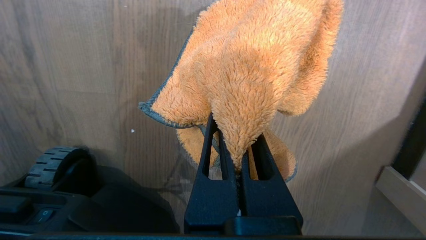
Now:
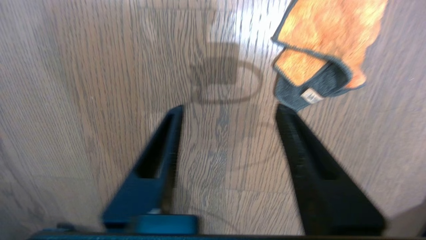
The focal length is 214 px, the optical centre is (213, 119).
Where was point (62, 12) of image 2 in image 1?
out of view
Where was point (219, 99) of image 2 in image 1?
hidden
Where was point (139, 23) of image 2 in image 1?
out of view
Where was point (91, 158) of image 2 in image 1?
[116, 71]
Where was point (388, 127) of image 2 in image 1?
[374, 43]
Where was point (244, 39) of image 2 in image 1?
out of view
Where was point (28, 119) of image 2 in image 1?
[63, 28]
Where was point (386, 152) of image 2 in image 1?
[372, 68]
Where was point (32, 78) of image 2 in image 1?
out of view
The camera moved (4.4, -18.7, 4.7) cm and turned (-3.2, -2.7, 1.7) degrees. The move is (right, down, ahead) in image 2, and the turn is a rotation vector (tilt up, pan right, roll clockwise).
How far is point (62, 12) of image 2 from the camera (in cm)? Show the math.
Same point in image 1: out of view, so can't triangulate
Estimated depth ~ 28.6 cm
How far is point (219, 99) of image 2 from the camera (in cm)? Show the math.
Same point in image 1: hidden, so can't triangulate
Estimated depth ~ 32.3 cm
